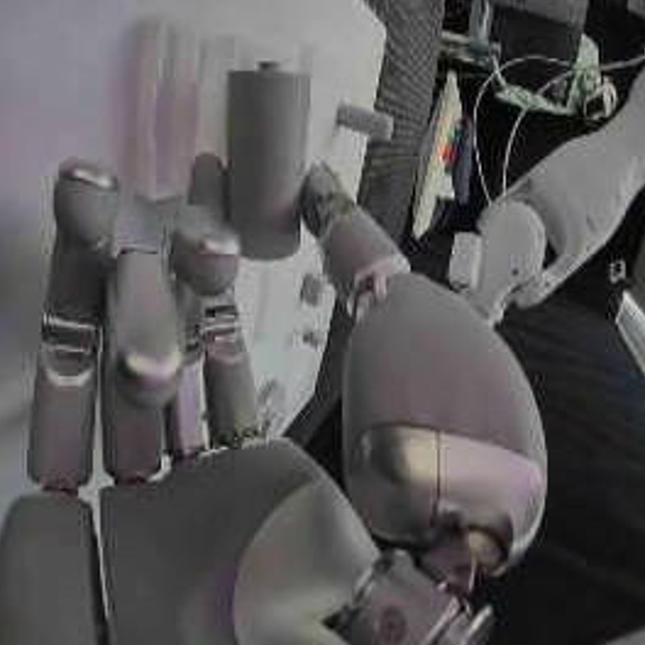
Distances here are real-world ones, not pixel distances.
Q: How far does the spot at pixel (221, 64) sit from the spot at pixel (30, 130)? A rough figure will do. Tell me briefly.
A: Estimated: 0.09 metres.
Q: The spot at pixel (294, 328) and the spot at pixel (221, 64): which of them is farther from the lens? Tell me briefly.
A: The spot at pixel (294, 328).
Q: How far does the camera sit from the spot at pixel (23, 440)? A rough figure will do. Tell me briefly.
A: Close to 0.10 metres.
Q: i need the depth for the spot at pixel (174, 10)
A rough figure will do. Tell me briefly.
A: 0.09 metres.
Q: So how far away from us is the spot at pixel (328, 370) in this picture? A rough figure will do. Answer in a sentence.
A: It's roughly 0.49 metres from the lens.
